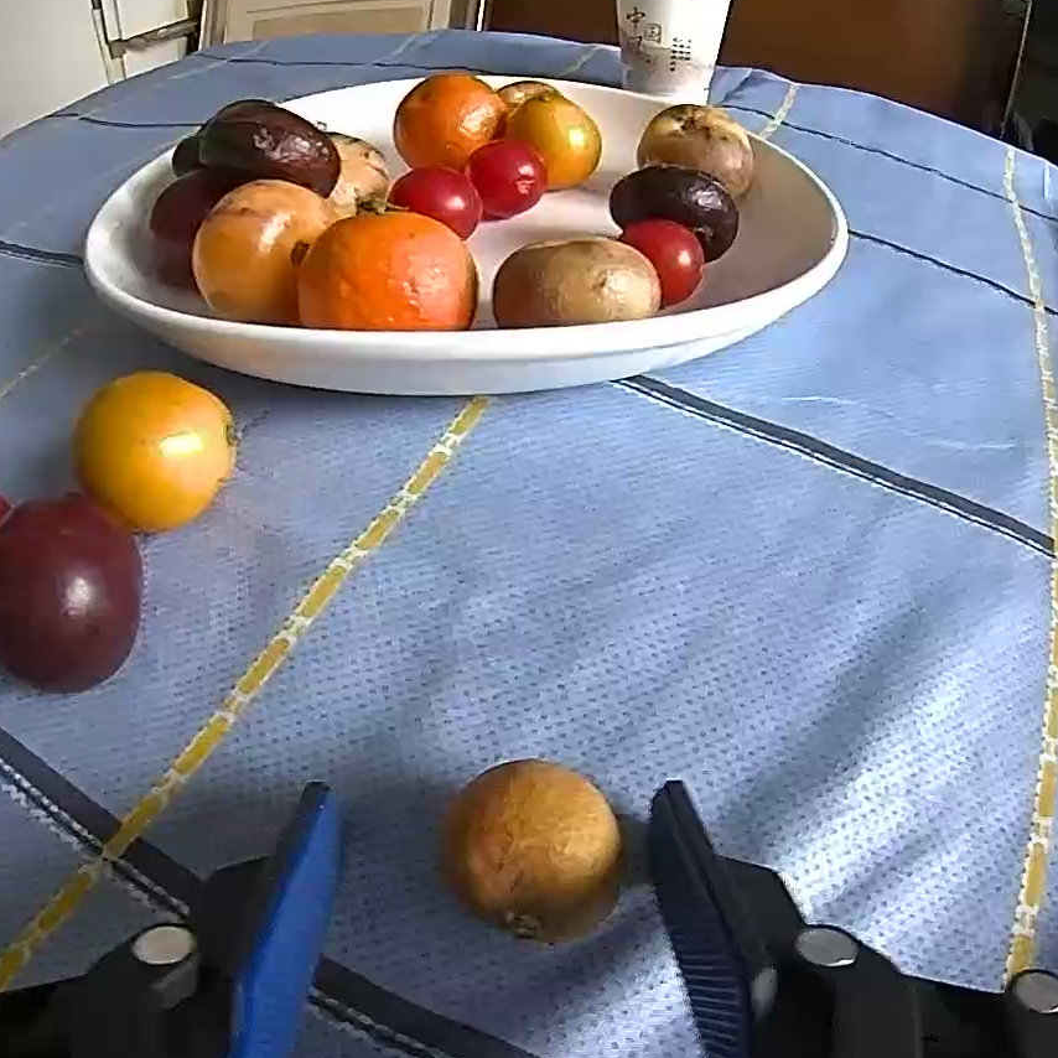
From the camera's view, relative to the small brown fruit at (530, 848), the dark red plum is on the left.
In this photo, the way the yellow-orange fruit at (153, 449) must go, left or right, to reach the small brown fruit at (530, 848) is right.
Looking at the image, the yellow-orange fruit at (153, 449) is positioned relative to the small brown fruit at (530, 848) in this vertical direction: up.
